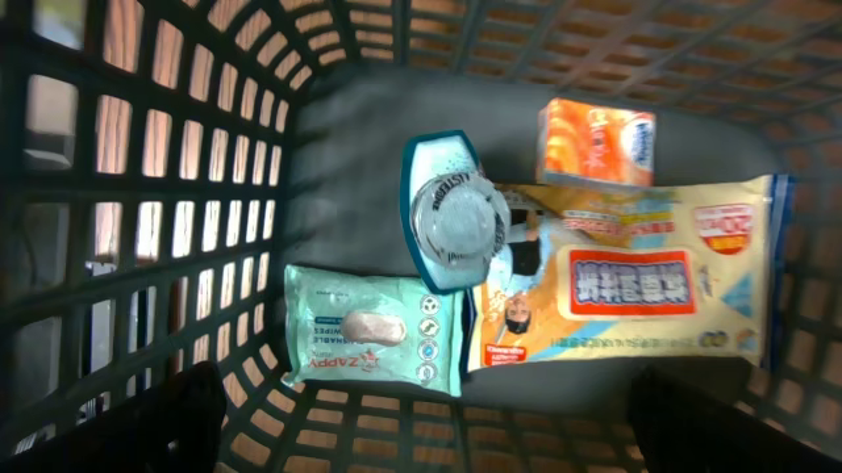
Grasp planning: width of the orange carton at (597, 138) in m?
Answer: approximately 0.049 m
How much length does the orange carton at (597, 138) have in m?
Answer: approximately 0.074 m
